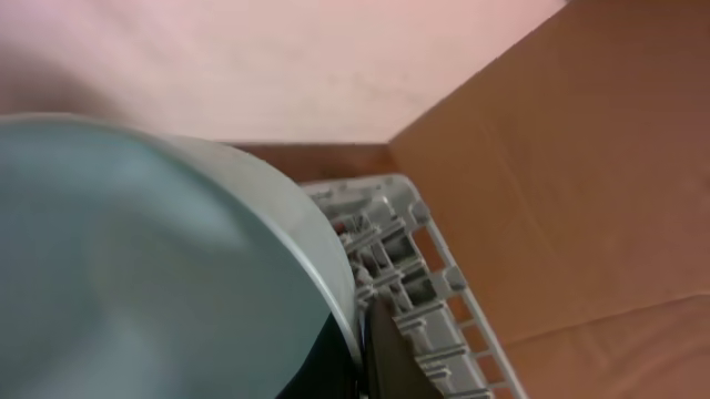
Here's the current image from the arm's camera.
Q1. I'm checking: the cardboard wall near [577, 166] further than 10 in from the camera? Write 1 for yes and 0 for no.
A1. 1

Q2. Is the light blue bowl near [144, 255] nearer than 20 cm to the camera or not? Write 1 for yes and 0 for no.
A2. 1

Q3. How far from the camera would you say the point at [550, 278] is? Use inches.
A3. About 21.3 in.

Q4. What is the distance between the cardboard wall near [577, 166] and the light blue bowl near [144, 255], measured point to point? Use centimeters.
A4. It comes to 55.3 cm.

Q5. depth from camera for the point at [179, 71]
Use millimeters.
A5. Roughly 289 mm.

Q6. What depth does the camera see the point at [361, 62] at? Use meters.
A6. 0.404 m.

